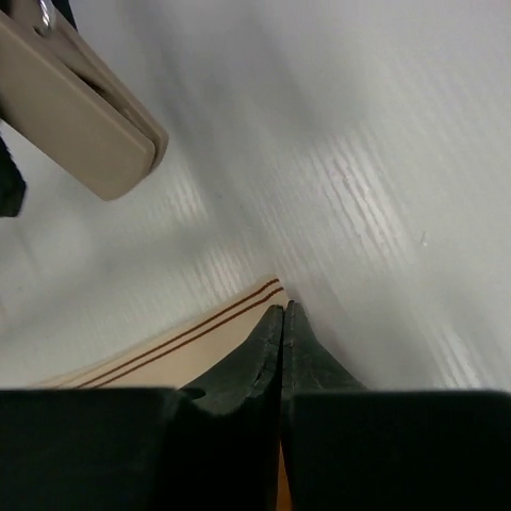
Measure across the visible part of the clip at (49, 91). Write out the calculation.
Actual size ≈ 2.4 cm
Endpoints: (11, 125), (93, 52)
Apparent size = √((93 − 11)² + (125 − 52)²) = 110 px
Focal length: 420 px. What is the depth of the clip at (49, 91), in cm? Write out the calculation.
Depth = focal length × actual size ÷ apparent size = 420 × 2.4 ÷ 110 = 9.2 cm
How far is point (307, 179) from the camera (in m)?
0.185
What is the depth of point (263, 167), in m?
0.190
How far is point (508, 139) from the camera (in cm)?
16.7
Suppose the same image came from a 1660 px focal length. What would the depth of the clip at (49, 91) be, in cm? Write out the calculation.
Depth = focal length × actual size ÷ apparent size = 1660 × 2.4 ÷ 110 = 36.2 cm
